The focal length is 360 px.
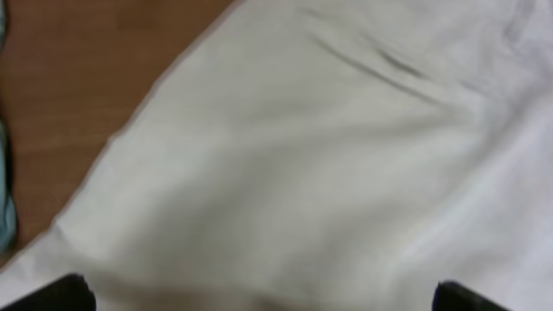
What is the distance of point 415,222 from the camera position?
0.249 meters

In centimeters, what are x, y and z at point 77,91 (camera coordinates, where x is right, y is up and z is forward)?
(-15.3, 4.9, 27.3)

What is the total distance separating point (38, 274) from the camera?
9.83 inches

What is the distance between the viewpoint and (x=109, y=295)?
0.806 feet

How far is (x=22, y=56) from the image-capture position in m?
0.280

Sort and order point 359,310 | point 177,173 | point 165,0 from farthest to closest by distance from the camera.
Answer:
point 165,0 → point 177,173 → point 359,310

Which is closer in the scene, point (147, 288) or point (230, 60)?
point (147, 288)

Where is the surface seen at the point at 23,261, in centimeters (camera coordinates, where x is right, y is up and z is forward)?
(-18.4, -7.7, 25.1)

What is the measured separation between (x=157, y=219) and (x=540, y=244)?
0.856 ft

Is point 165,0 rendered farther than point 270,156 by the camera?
Yes

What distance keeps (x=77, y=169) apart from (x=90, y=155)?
1.4 cm

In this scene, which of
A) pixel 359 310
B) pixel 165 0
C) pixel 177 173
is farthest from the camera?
pixel 165 0

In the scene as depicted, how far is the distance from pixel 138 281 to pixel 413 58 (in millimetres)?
253

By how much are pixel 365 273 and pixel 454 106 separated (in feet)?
0.438

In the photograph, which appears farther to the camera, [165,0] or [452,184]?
[165,0]

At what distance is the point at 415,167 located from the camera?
25.5 centimetres

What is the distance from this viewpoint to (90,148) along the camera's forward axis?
265 millimetres

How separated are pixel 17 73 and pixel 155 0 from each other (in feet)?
0.405

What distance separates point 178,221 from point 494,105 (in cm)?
23.8

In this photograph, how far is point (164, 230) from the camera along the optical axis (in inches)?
9.95

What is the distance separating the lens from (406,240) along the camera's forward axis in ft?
0.810

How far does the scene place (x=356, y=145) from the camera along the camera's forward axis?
25.9 cm

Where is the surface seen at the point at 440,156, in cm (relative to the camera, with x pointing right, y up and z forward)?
(11.4, -0.1, 25.6)
